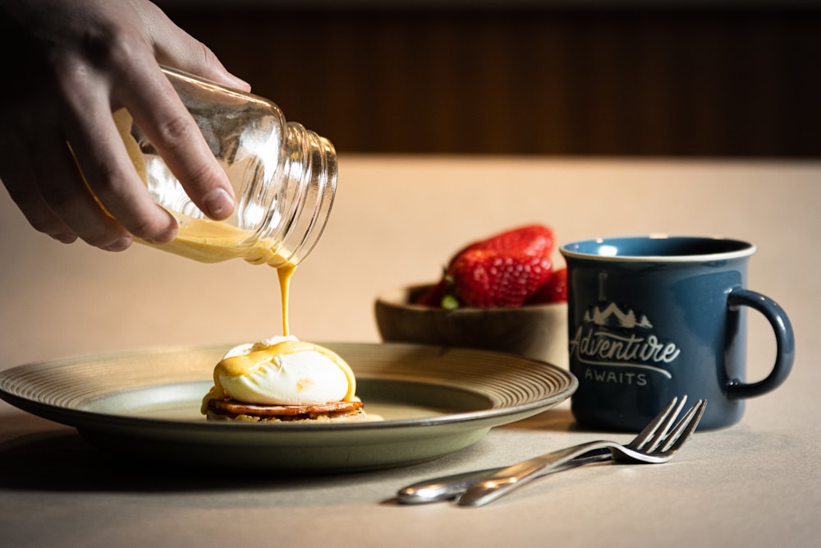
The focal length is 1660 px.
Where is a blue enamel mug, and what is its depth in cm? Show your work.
Pixel: (665, 328)
Edge pixels: (568, 321), (793, 339)
Size in the image = sqrt((793 - 568)**2 + (339 - 321)**2) = 226 px
Real size ~ 10.6 cm
Distance = focal length * real size / size in the image = 1660 * 10.6 / 226 = 77.9 cm
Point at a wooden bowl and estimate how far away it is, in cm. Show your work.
Pixel: (476, 326)
Edge pixels: (376, 315), (566, 336)
Size in the image = sqrt((566 - 376)**2 + (336 - 315)**2) = 191 px
Real size ~ 9.9 cm
Distance = focal length * real size / size in the image = 1660 * 9.9 / 191 = 86.0 cm
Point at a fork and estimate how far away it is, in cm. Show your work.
Pixel: (561, 460)
Edge pixels: (396, 499), (697, 423)
Size in the image = sqrt((697 - 396)**2 + (499 - 423)**2) = 310 px
Real size ~ 12.8 cm
Distance = focal length * real size / size in the image = 1660 * 12.8 / 310 = 68.5 cm
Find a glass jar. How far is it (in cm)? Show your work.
Pixel: (254, 174)
Edge pixels: (120, 112), (318, 237)
Size in the image = sqrt((318 - 120)**2 + (237 - 112)**2) = 234 px
Real size ~ 10.8 cm
Distance = focal length * real size / size in the image = 1660 * 10.8 / 234 = 76.6 cm
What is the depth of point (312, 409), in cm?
76.5
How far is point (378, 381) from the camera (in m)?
0.85
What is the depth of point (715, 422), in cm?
78.2
